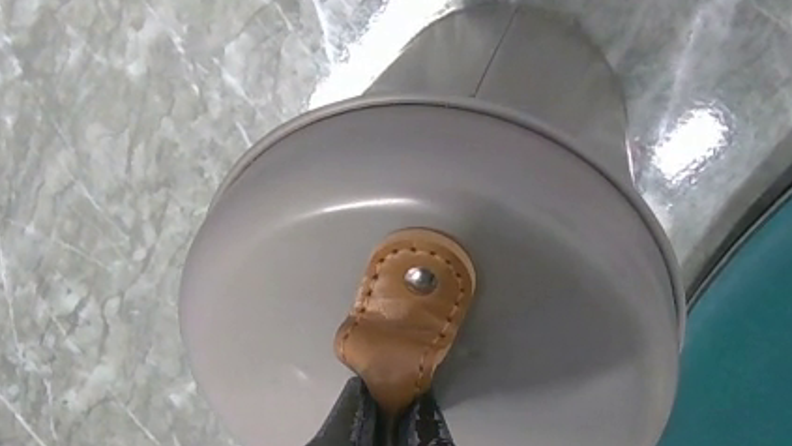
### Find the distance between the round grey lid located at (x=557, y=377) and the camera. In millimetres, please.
140 millimetres.

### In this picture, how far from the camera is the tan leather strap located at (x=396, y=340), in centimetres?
12.6 centimetres.

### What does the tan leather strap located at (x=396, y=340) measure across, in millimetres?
18 millimetres.

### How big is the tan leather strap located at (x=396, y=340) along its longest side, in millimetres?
30 millimetres.

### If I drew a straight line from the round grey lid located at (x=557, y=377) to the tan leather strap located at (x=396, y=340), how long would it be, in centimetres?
3.4 centimetres.

